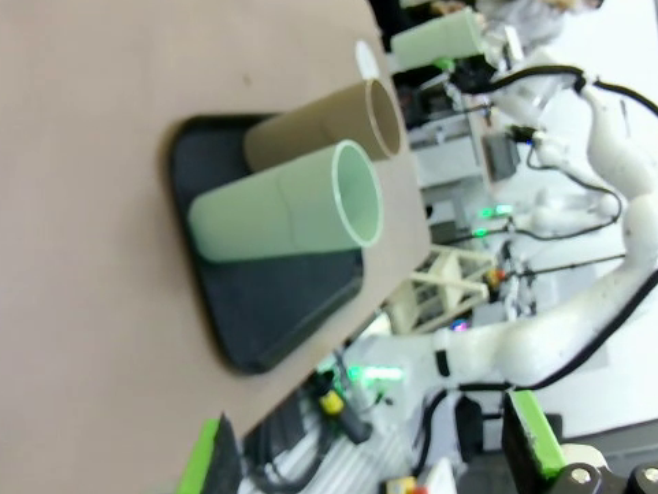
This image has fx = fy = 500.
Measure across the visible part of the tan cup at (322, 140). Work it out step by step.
Actual span: about 17.1 cm
Opposite edges: (251, 169), (396, 111)
Apparent span = sqrt((396 - 251)^2 + (169 - 111)^2) = 156 px
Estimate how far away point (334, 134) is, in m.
0.485
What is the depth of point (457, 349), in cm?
93.2
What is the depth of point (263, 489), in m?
0.673
